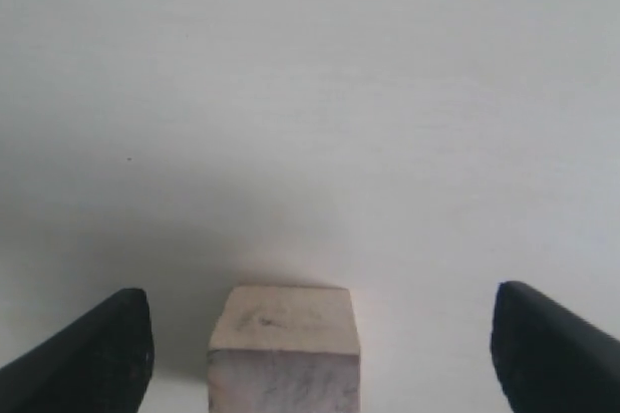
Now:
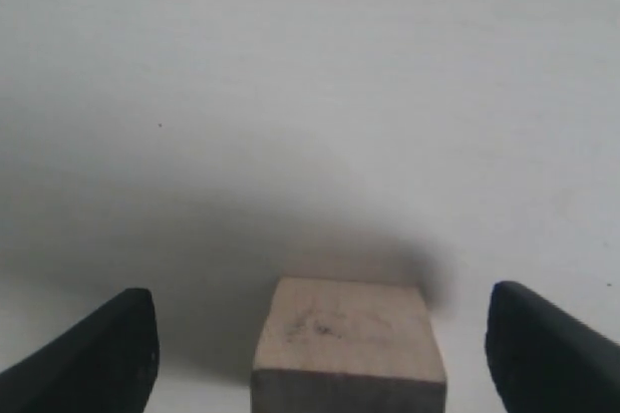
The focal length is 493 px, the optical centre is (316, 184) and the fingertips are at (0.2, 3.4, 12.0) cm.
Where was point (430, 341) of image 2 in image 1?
[351, 326]
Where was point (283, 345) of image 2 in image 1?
[233, 333]
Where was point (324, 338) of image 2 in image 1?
[267, 327]
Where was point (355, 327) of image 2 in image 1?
[292, 319]
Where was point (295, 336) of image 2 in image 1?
[243, 327]
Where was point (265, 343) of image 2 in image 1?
[218, 332]
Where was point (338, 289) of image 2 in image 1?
[280, 292]
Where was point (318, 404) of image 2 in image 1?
[260, 376]
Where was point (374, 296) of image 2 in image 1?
[310, 297]
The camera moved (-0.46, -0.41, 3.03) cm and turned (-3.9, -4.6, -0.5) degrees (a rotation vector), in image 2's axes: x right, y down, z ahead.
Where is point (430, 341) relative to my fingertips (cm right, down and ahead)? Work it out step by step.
Same point in image 1: (351, 326)
Lens distortion: small
Without the rotation = (351, 326) rotated by (3.9, 4.6, 0.5) degrees = (389, 292)
Disparity in y = 292 - 341 = -49 px
Pixels from centre = 292 - 184 = 108 px
Depth = (focal length × move down - pixels from centre × move ahead) / disparity = (493 × (-0.41) - 108 × 3.03) / (-49) = (-202.13 - 327.24) / (-49) = -529.37 / (-49) = 10.8 cm
Right of the camera = (x - centre x) × depth / focal length = (430 - 316) × 10.8 / 493 = 2.5 cm
Down from the camera = (y - centre y) × depth / focal length = (341 - 184) × 10.8 / 493 = 3.4 cm
From the fingertips = (right, down, depth) - fingertips = (2.5, 3.4, 10.8) - (0.2, 3.4, 12.0) = (2.3, 0.0, -1.2) cm
If I closed now, would that point be between the fingertips? maybe
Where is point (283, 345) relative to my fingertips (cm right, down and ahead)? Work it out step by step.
Same point in image 1: (233, 333)
Lens distortion: small
Without the rotation = (233, 333) rotated by (3.9, 4.6, 0.5) degrees = (273, 295)
Disparity in y = 295 - 345 = -50 px
Pixels from centre = 295 - 184 = 111 px
Depth = (focal length × move down - pixels from centre × move ahead) / disparity = (493 × (-0.41) - 111 × 3.03) / (-50) = (-202.13 - 336.33) / (-50) = -538.46 / (-50) = 10.8 cm
Right of the camera = (x - centre x) × depth / focal length = (283 - 316) × 10.8 / 493 = -0.7 cm
Down from the camera = (y - centre y) × depth / focal length = (345 - 184) × 10.8 / 493 = 3.5 cm
From the fingertips = (right, down, depth) - fingertips = (-0.7, 3.5, 10.8) - (0.2, 3.4, 12.0) = (-0.9, 0.1, -1.2) cm
If I closed now, would that point be between the fingertips? yes
